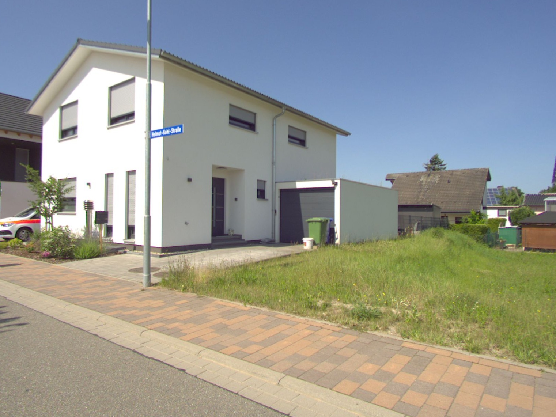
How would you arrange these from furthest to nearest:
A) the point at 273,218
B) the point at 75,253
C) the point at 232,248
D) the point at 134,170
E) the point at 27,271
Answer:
the point at 273,218 > the point at 232,248 > the point at 134,170 > the point at 75,253 > the point at 27,271

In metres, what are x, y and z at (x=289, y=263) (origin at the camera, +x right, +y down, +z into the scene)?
(0.28, 1.40, 9.65)

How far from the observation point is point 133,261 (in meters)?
9.72

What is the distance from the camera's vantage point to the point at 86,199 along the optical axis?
43.4 ft

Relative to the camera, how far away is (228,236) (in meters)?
14.0

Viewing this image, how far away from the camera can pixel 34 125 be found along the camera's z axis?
23.7m

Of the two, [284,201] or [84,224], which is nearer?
[84,224]

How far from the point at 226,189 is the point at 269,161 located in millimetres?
2237

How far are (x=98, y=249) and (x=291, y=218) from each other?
24.7ft

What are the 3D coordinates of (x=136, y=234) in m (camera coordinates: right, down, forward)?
(-4.53, 0.80, 11.33)

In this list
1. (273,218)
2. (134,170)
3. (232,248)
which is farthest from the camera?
(273,218)

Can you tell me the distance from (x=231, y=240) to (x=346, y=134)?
10.0 m

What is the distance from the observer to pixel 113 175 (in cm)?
1222

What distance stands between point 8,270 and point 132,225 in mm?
3819

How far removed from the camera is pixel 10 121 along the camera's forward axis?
878 inches

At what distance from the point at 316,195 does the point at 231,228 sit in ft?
11.8

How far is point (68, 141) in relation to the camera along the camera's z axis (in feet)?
46.6

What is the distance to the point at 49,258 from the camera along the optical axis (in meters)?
10.3

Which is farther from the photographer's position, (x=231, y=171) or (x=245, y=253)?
(x=231, y=171)

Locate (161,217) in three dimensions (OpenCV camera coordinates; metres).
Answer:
(-3.50, 0.27, 10.66)

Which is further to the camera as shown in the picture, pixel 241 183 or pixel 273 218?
pixel 273 218

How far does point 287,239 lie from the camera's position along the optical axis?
15.3m

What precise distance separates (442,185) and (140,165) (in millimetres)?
49511
